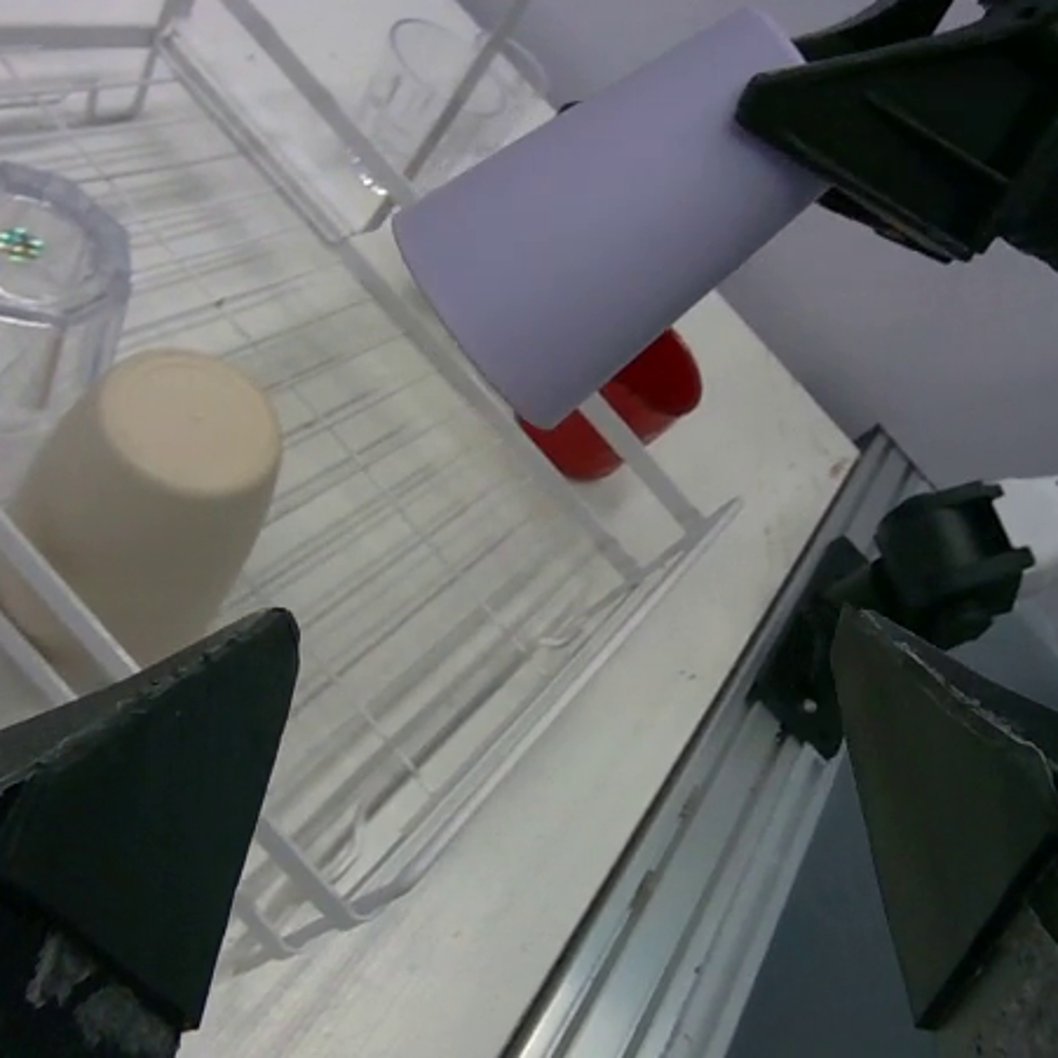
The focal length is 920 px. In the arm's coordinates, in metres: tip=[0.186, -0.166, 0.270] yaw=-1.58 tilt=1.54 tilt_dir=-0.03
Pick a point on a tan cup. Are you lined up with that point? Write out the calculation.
Tan cup: pixel (144, 500)
Spot straight below the gripper: (139, 973)
Error right in the image ≈ -0.060 m
Error up in the image ≈ 0.089 m
Image right, in the arm's axes = (cos(yaw), sin(yaw)) = (cos(-1.58), sin(-1.58)) = (-0.009, -1.000)
Image up, in the arm's axes = (-sin(yaw), cos(yaw)) = (1.000, -0.009)
Move = error right * image right + error up * image up = -0.060 * (-0.009, -1.000) + 0.089 * (1.000, -0.009) = (0.090, 0.059) m
New position = tip + move = (0.186, -0.166) + (0.090, 0.059) = (0.276, -0.107) m
Length of the move = sqrt(0.090^2 + 0.059^2) = 0.108 m
Lined up (within 0.02 m)? 0.108 >= 0.02, so no
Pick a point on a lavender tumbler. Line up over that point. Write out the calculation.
Lavender tumbler: pixel (571, 247)
Spot straight below the gripper: (139, 973)
Error right in the image ≈ 0.015 m
Error up in the image ≈ 0.150 m
Image right, in the arm's axes = (cos(yaw), sin(yaw)) = (cos(-1.58), sin(-1.58)) = (-0.009, -1.000)
Image up, in the arm's axes = (-sin(yaw), cos(yaw)) = (1.000, -0.009)
Move = error right * image right + error up * image up = 0.015 * (-0.009, -1.000) + 0.150 * (1.000, -0.009) = (0.150, -0.016) m
New position = tip + move = (0.186, -0.166) + (0.150, -0.016) = (0.336, -0.182) m
Length of the move = sqrt(0.150^2 + (-0.016)^2) = 0.151 m
Already lined up (within 0.02 m)? 0.151 >= 0.02, so no
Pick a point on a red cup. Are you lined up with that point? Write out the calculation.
Red cup: pixel (660, 388)
Spot straight below the gripper: (139, 973)
Error right in the image ≈ 0.194 m
Error up in the image ≈ 0.351 m
Image right, in the arm's axes = (cos(yaw), sin(yaw)) = (cos(-1.58), sin(-1.58)) = (-0.009, -1.000)
Image up, in the arm's axes = (-sin(yaw), cos(yaw)) = (1.000, -0.009)
Move = error right * image right + error up * image up = 0.194 * (-0.009, -1.000) + 0.351 * (1.000, -0.009) = (0.349, -0.197) m
New position = tip + move = (0.186, -0.166) + (0.349, -0.197) = (0.535, -0.363) m
Length of the move = sqrt(0.349^2 + (-0.197)^2) = 0.401 m
Lined up (within 0.02 m)? 0.401 >= 0.02, so no
